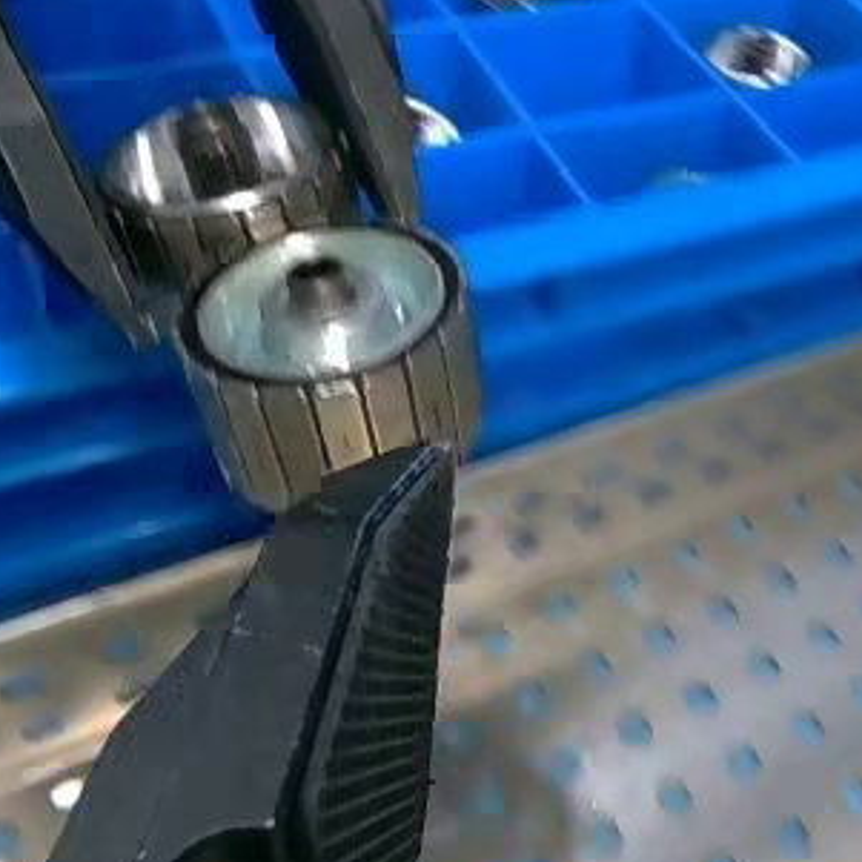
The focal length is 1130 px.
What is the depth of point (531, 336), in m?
0.217
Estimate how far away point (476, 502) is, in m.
0.201
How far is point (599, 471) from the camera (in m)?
0.212
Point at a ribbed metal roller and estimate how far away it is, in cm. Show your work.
Position in the image: (330, 342)
Edge pixels: (198, 403), (464, 306)
Apparent size = sqrt((464 - 198)^2 + (403 - 306)^2) = 283 px
Actual size: about 3.4 cm
Distance = focal length * actual size / apparent size = 1130 * 3.4 / 283 = 13.6 cm
